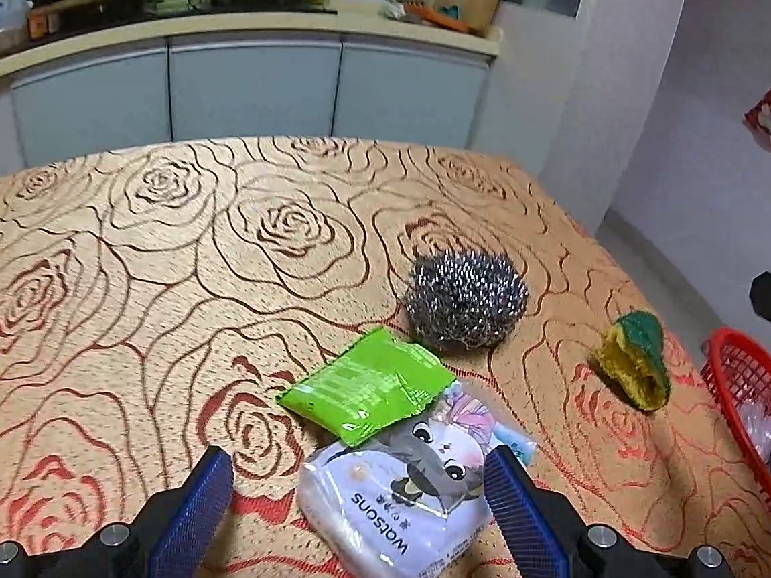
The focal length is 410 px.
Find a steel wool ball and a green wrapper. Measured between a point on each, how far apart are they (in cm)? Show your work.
Steel wool ball: at (465, 298), depth ≈ 17.4 cm
Green wrapper: at (366, 386), depth ≈ 13.8 cm
Offset in the image plane ≈ 5.6 cm
Depth offset = 17.4 - 13.8 = 3.6 cm
Distance = sqrt(offset in the image plane^2 + depth offset^2) = sqrt(5.6^2 + 3.6^2) = 6.7 cm
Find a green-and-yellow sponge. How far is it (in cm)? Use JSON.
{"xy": [634, 358], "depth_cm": 17.4}
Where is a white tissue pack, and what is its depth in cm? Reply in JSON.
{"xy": [396, 507], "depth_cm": 11.5}
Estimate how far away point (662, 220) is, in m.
1.64
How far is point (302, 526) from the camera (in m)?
0.13
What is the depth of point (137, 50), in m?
0.57
